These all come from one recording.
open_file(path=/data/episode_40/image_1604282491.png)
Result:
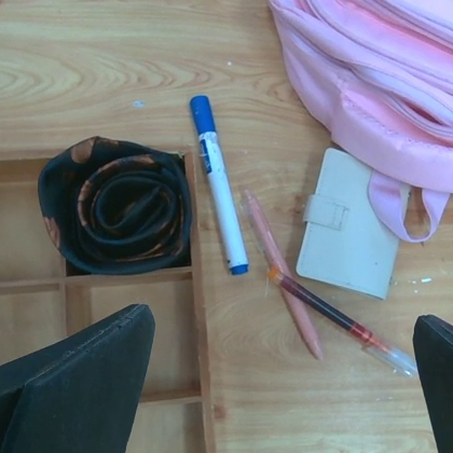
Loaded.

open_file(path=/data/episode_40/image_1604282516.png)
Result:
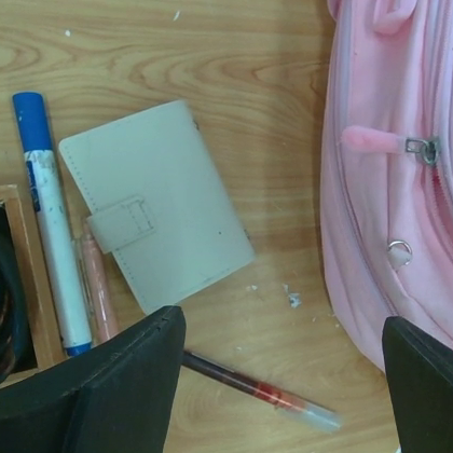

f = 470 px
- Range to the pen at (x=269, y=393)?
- 30 cm
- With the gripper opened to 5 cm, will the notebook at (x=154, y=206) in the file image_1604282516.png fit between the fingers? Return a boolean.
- false
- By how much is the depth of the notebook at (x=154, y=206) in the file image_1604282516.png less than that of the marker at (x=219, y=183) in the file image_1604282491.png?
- 9 cm
